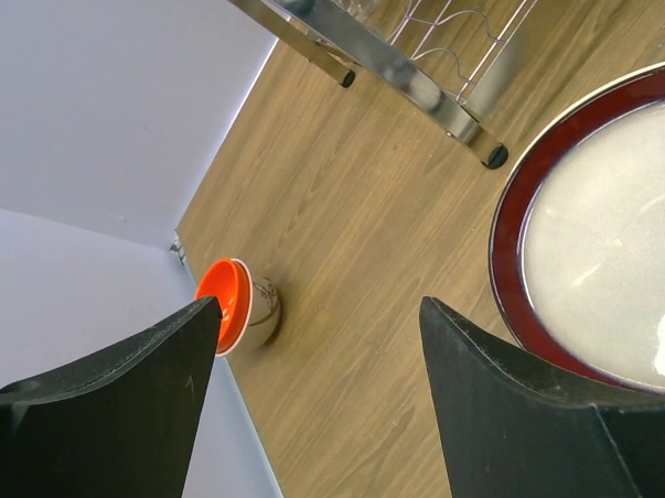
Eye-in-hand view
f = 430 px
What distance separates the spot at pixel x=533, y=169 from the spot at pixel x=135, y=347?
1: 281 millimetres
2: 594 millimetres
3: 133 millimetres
1
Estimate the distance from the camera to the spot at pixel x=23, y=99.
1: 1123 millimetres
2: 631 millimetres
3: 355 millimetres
2
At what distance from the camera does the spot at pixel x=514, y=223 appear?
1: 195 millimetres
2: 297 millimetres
2
